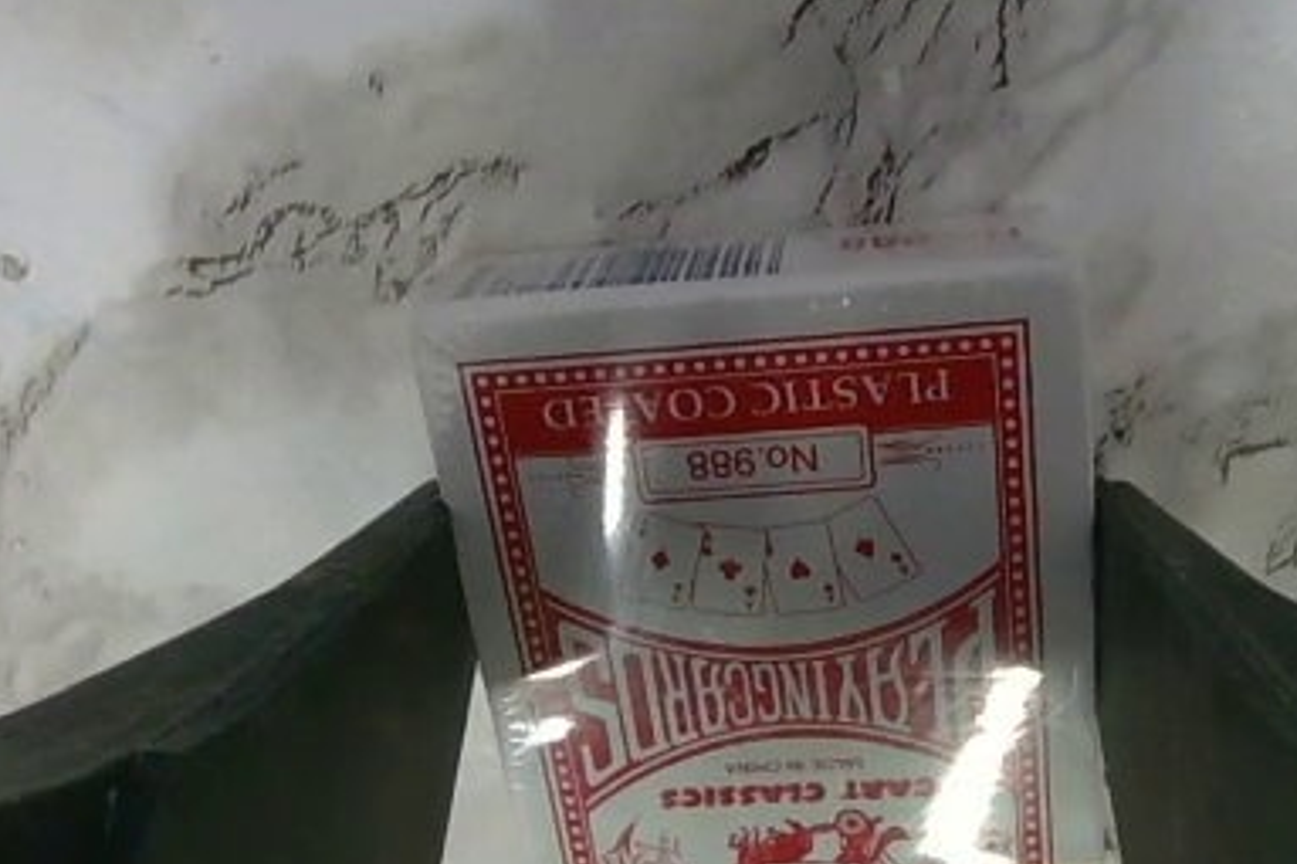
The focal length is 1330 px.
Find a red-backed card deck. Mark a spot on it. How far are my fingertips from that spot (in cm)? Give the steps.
Where the fingertips would meet: pixel (787, 519), depth ≈ 14.9 cm
Red-backed card deck: pixel (770, 479), depth ≈ 13.0 cm
Forward = object depth - fingertip depth = 13.0 - 14.9 = -1.9 cm
Right of the fingertips ≈ -0.1 cm
Down from the fingertips ≈ -0.6 cm
Straight-line distance = sqrt(forward^2 + right^2 + down^2) = sqrt((-1.9)^2 + (-0.1)^2 + (-0.6)^2) = 2.0 cm
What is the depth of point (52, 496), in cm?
15.6
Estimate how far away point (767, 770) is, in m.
0.141
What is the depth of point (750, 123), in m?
0.139
